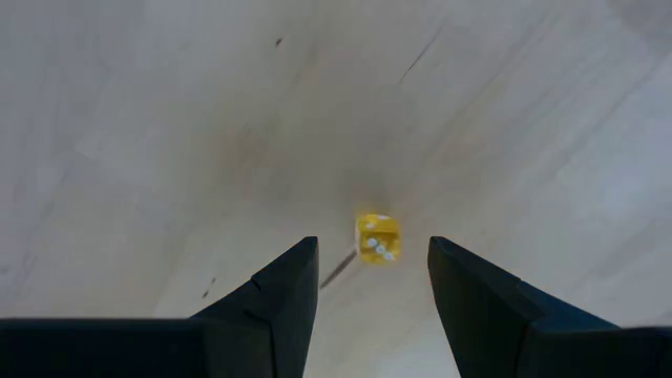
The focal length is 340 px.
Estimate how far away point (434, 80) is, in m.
0.12
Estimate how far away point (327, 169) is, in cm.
14.2
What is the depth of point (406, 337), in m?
0.17
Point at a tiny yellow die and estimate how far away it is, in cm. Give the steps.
Pixel: (375, 236)
Opposite edges: (378, 213), (378, 264)
Size in pixels = 264 − 213 = 51 px
Real size ≈ 2.0 cm
Distance = focal length × real size ÷ size in pixels = 340 × 2.0 ÷ 51 = 13.3 cm
